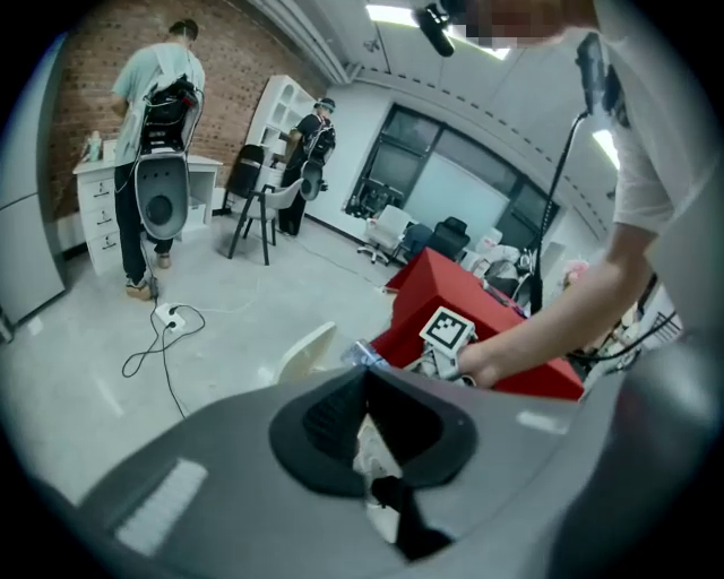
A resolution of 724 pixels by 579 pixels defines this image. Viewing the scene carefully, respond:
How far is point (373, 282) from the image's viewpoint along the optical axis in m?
2.038

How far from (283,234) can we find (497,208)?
138.72 inches

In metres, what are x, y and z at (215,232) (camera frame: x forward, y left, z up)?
(1.453, 1.584, 0.545)

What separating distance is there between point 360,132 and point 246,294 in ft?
9.469

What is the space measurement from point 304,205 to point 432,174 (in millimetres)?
2190

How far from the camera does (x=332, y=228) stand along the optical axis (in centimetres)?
300.1

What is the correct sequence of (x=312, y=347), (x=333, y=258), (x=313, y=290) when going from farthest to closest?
1. (x=333, y=258)
2. (x=313, y=290)
3. (x=312, y=347)

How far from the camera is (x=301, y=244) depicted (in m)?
2.041

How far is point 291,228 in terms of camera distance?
2095 mm

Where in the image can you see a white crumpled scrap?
[370,451]

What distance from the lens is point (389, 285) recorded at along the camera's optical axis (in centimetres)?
102.7

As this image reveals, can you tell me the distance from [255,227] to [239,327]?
4.936 feet

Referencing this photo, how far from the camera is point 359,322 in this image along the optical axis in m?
1.357

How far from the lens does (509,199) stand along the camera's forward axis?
2.319m

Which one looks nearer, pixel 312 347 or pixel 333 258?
pixel 312 347

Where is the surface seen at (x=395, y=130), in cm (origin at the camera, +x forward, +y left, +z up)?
(237.8, -56.4, 268.4)

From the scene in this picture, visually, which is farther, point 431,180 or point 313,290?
point 431,180

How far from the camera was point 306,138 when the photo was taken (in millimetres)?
1482
